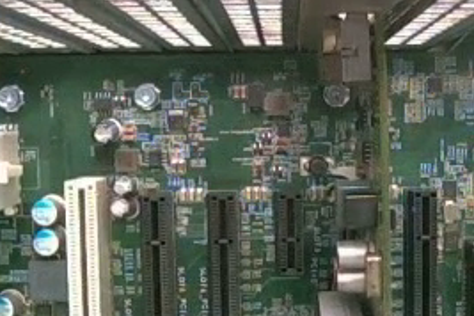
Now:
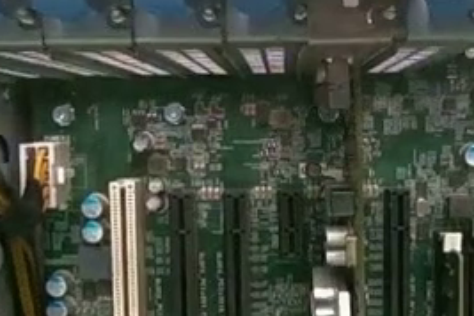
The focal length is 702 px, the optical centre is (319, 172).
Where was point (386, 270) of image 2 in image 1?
[407, 289]
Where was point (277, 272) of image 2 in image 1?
[274, 291]
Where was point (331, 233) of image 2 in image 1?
[344, 248]
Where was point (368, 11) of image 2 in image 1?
out of view
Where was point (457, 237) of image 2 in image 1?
out of view
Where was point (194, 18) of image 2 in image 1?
out of view
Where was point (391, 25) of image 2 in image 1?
out of view
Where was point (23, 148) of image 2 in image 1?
out of view
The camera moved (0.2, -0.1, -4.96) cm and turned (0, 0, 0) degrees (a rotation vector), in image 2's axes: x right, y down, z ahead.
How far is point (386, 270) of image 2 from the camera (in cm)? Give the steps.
Same point in image 1: (407, 289)
Lens distortion: small
Corrected for the turn = (407, 289) rotated by (0, 0, 0) degrees = (407, 289)
Parallax in x = 407 - 386 = 21 px
Pixels from centre = 407 - 319 = 88 px
Depth = (focal length * move right - pixels from centre * move ahead) / parallax = (702 * 0.2 - 88 * (-4.96)) / 21 = (140.4 - (-436.48)) / 21 = 576.88 / 21 = 27.5 cm
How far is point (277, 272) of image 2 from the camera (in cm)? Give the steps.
Same point in image 1: (274, 291)
Lens distortion: small
Corrected for the turn = (274, 291) rotated by (0, 0, 0) degrees = (274, 291)
Parallax in y = 291 - 272 = 19 px
Pixels from centre = 291 - 172 = 119 px
Depth = (focal length * move down - pixels from centre * move ahead) / parallax = (702 * (-0.1) - 119 * (-4.96)) / 19 = (-70.2 - (-590.24)) / 19 = 520.04 / 19 = 27.4 cm
